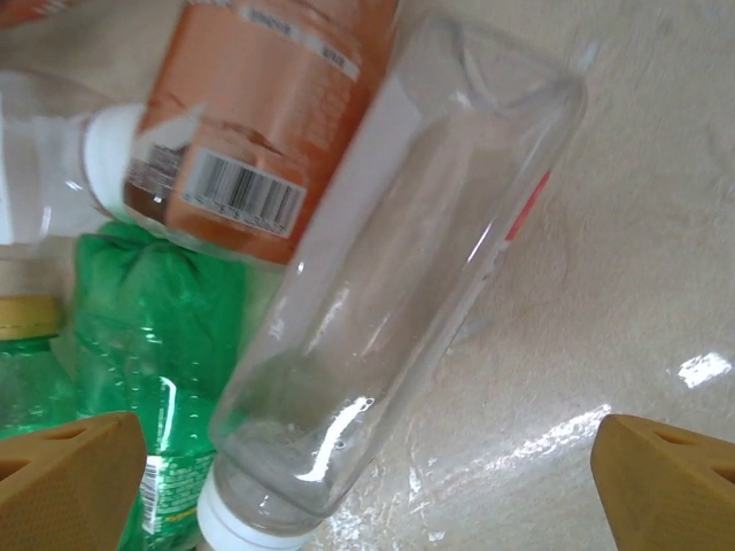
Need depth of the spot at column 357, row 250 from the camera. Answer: roughly 9.8 centimeters
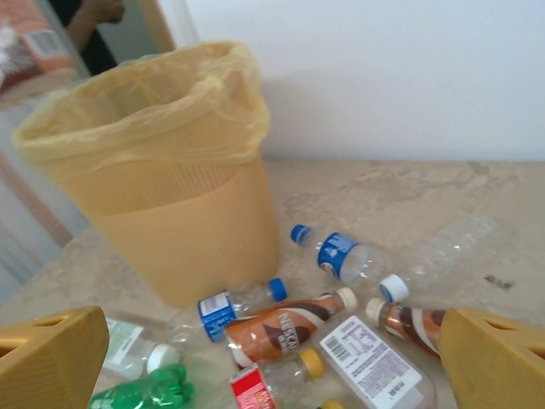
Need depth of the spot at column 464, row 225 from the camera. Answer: roughly 41.7 centimeters
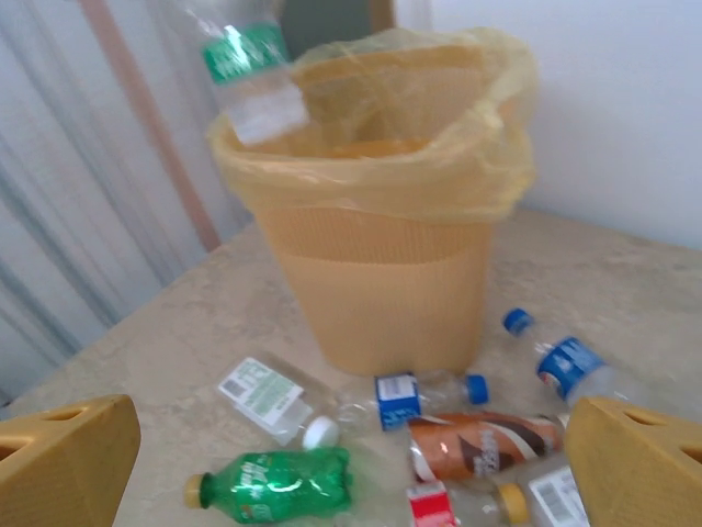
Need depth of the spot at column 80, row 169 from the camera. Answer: roughly 64.2 centimeters
